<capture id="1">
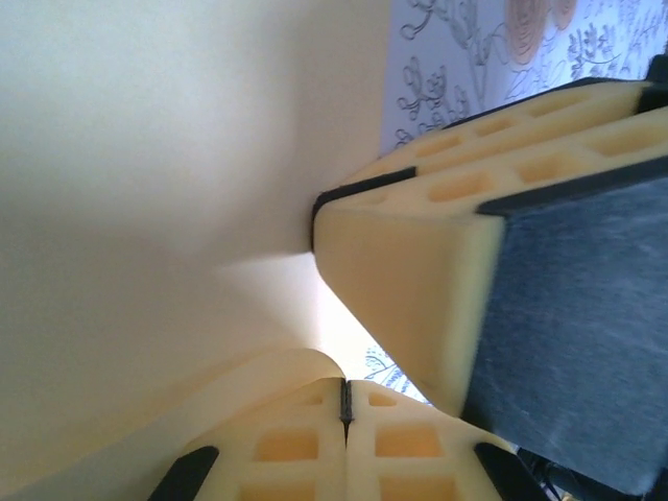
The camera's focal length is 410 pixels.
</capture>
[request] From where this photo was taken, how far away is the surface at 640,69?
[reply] 12.3 inches.
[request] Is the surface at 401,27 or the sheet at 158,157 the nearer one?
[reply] The sheet at 158,157.
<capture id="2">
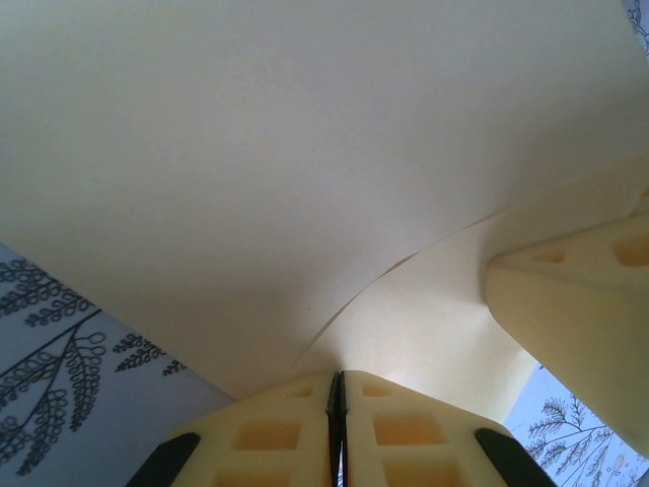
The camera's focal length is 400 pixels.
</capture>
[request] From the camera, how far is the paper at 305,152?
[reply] 3.0 inches.
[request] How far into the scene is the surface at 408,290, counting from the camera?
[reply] 3.8 inches.
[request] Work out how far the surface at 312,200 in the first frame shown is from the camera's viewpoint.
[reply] 3.3 inches.
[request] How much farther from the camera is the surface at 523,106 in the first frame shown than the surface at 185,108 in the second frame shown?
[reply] 1.0 inches.
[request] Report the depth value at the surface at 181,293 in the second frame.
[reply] 2.8 inches.
